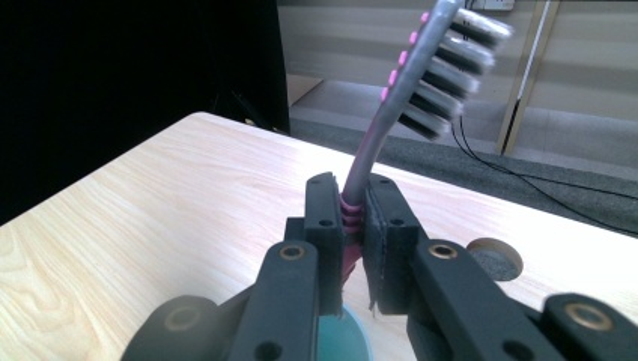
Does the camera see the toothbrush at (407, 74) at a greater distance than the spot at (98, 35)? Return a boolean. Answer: false
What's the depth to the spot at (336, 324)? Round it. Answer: 20 centimeters
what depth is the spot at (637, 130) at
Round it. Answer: 138 centimeters
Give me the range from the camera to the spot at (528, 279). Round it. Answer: 29 centimeters
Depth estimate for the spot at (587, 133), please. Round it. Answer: 142 centimeters
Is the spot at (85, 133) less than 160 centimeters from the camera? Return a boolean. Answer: true
